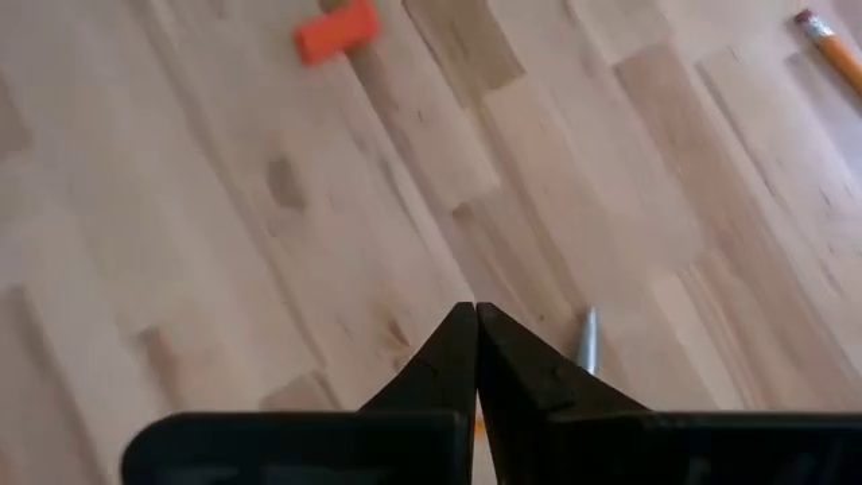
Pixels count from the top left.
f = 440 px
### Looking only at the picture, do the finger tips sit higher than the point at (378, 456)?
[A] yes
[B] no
A

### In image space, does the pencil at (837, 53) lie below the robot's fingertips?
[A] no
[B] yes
A

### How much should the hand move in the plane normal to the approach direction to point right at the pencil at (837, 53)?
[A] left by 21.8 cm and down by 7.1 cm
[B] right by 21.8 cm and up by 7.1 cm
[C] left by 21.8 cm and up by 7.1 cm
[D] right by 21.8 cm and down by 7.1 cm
B

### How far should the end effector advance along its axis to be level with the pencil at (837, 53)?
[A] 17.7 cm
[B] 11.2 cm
A

